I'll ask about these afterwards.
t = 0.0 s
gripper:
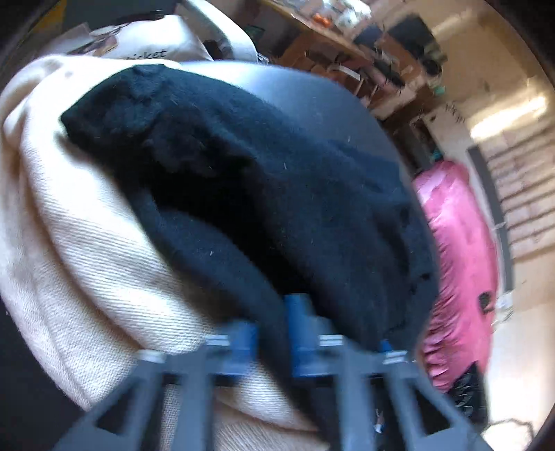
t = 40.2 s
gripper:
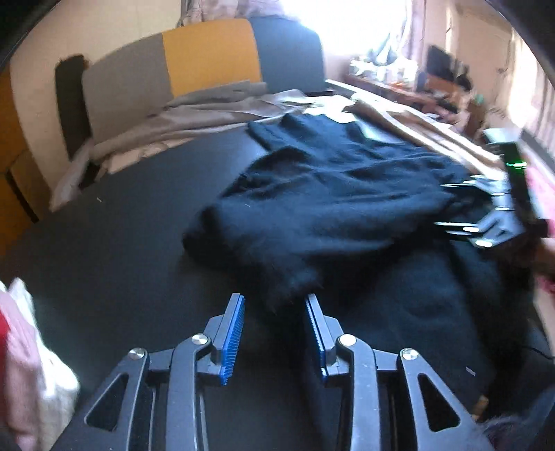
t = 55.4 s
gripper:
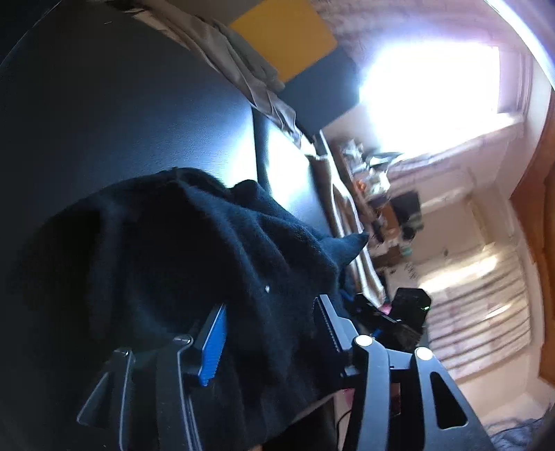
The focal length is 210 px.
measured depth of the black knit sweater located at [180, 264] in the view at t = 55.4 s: 12.7 centimeters
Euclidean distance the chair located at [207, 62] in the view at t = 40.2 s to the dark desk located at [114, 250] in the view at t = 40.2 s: 84.3 centimeters
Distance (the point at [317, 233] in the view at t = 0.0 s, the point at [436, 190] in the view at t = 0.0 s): 103.2 centimeters
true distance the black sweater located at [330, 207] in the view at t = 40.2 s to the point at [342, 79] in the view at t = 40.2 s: 153.2 centimeters
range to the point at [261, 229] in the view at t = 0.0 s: 12.5 centimeters
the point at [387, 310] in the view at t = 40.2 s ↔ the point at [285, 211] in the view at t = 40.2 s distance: 10.9 centimeters
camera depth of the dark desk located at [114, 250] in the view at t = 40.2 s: 19.2 centimeters
